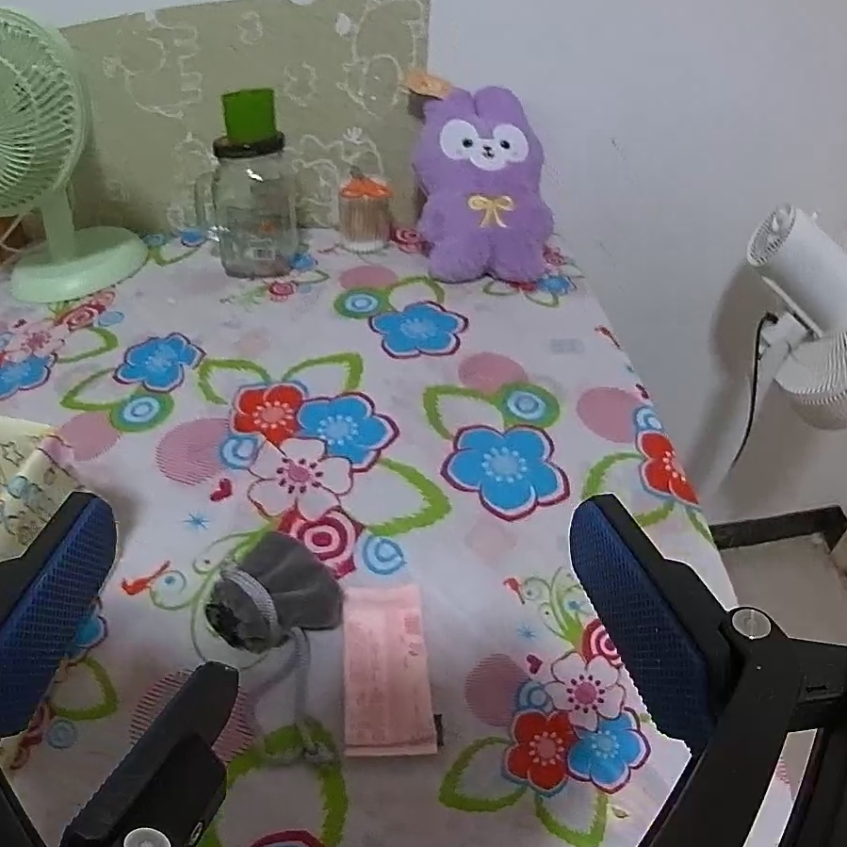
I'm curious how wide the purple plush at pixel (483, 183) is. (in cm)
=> 13 centimeters
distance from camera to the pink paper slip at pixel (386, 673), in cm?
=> 23 centimeters
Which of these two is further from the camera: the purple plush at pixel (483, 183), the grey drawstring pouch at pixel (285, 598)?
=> the purple plush
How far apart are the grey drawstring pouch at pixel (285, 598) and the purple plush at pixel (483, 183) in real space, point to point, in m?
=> 0.43 meters
